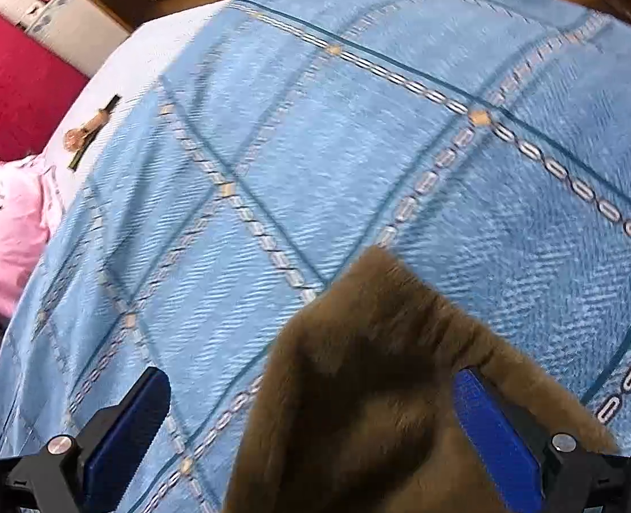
range the spot at pixel column 102, row 23 to the spot at pixel column 164, row 4 (centimeters):
176.3
estimated depth of the spot at pixel column 77, row 60 (centimeters):
224.7
the spot at pixel column 247, row 326 depth value (centimeters):
19.9
farther from viewpoint the spot at pixel column 560, row 96 vs the spot at pixel column 164, row 4:
spot at pixel column 164, row 4
the spot at pixel column 535, row 75 vs the spot at pixel column 550, row 268 closest:
spot at pixel column 550, row 268
distance camera to the spot at pixel column 102, row 23 (centimeters):
232.8
the spot at pixel column 560, row 96 to the spot at pixel column 247, row 326 straight line (centimeters):
22.7
